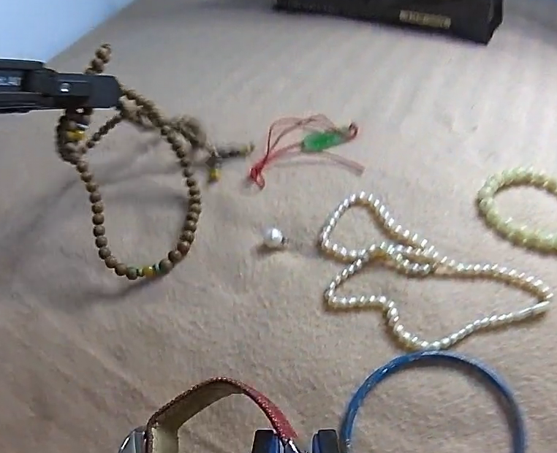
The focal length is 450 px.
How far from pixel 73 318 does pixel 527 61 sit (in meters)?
0.39

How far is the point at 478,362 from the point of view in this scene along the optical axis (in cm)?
16.0

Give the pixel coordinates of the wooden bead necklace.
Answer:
[129, 185]

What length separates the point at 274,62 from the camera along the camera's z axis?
0.36 m

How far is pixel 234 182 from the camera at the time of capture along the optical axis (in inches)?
10.19

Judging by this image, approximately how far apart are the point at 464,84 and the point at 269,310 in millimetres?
228

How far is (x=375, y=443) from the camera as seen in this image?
14.8 cm

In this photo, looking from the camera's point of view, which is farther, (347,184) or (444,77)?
(444,77)

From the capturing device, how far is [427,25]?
0.37m

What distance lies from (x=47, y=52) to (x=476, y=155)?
0.52 meters

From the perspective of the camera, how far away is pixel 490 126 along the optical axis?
26.3 centimetres

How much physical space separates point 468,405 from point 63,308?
0.674 feet

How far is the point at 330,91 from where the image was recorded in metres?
0.31

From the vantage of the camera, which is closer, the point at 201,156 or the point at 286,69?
the point at 201,156

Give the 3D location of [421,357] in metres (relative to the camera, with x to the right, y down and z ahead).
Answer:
(0.057, 0.051, 0.167)

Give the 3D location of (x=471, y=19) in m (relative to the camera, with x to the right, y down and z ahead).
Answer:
(0.162, -0.191, 0.341)

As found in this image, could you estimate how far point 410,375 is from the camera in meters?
0.16

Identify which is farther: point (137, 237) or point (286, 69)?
point (286, 69)
